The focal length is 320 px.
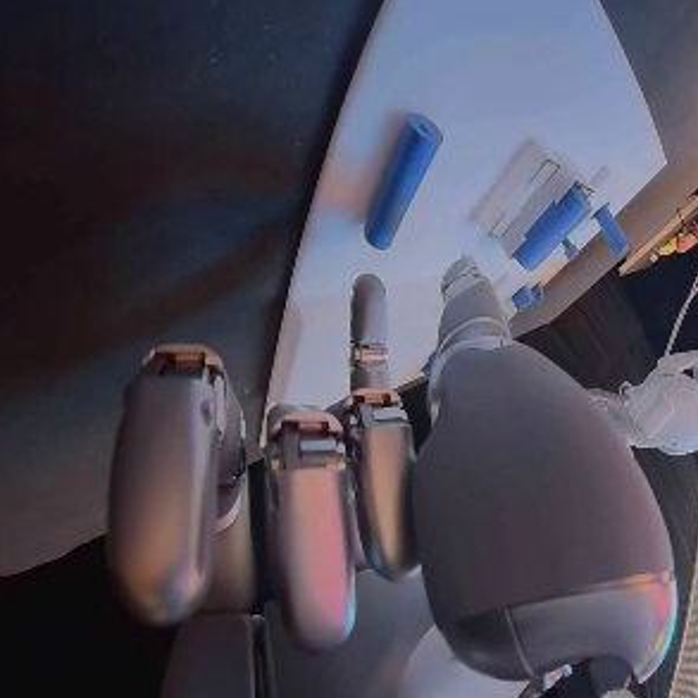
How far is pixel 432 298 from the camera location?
25.5 cm

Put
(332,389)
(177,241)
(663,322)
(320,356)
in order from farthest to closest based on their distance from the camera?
(663,322)
(332,389)
(320,356)
(177,241)

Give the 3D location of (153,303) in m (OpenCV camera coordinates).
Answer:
(-0.085, -0.016, 0.128)

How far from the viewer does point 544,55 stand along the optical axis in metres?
0.10

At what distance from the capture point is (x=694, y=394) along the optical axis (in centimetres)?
23.1

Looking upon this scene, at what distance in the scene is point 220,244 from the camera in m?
0.12

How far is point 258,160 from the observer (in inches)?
4.08

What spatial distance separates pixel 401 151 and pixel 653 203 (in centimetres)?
51.9

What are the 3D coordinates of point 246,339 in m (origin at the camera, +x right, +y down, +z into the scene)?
(-0.059, -0.005, 0.184)

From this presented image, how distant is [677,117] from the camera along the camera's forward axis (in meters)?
0.16

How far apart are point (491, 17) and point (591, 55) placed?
0.229 feet

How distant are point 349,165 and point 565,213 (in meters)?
0.14

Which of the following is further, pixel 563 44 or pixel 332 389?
pixel 332 389

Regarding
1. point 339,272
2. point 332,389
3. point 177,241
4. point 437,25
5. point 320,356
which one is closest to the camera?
point 437,25

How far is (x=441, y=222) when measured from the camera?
174mm

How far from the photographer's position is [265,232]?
0.429 ft

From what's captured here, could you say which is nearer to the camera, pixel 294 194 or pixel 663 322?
pixel 294 194

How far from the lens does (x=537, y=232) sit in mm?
182

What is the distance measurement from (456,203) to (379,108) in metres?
0.08

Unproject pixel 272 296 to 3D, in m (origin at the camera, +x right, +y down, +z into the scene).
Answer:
(-0.040, -0.022, 0.165)

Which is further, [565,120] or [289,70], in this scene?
[565,120]

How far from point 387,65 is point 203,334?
12.8 centimetres

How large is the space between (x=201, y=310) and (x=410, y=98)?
11.5cm
